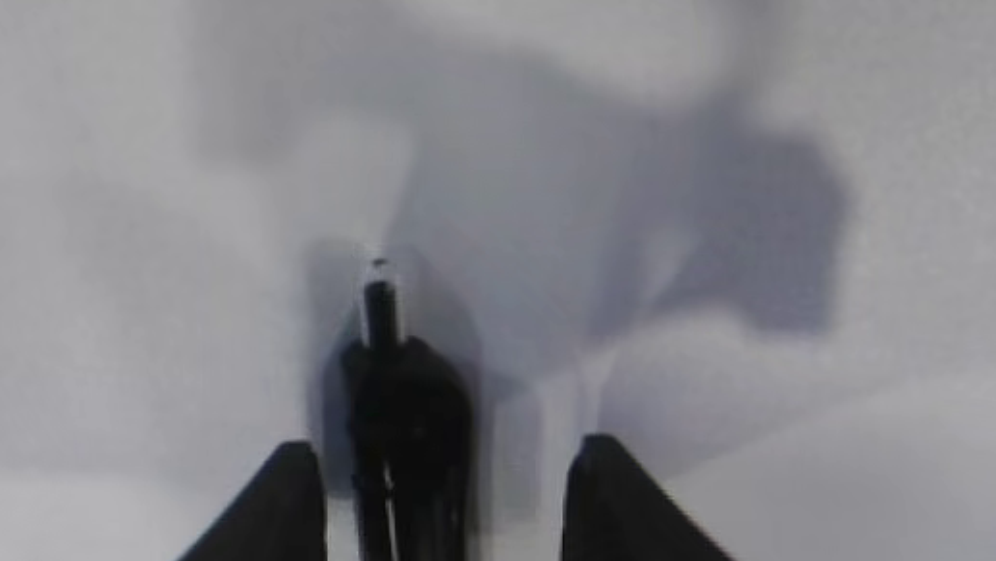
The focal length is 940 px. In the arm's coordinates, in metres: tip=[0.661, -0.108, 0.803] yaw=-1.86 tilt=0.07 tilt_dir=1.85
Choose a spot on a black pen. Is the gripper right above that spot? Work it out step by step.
Black pen: pixel (411, 411)
Where the gripper would land: (438, 467)
Offset right in the image ≈ -0.003 m
Offset up in the image ≈ 0.010 m
Image right, in the arm's axes = (cos(yaw), sin(yaw)) = (cos(-1.86), sin(-1.86)) = (-0.285, -0.958)
Image up, in the arm's axes = (-sin(yaw), cos(yaw)) = (0.958, -0.285)
Move = offset right × image right + offset up × image up = -0.003 × (-0.285, -0.958) + 0.010 × (0.958, -0.285) = (0.010, 0.000) m
Target = tip + move = (0.661, -0.108) + (0.010, 0.000) = (0.671, -0.108) m
Distance to move = √(0.010² + 0.000²) = 0.010 m
Lined up (within 0.02 m)? 0.010 < 0.02, so yes
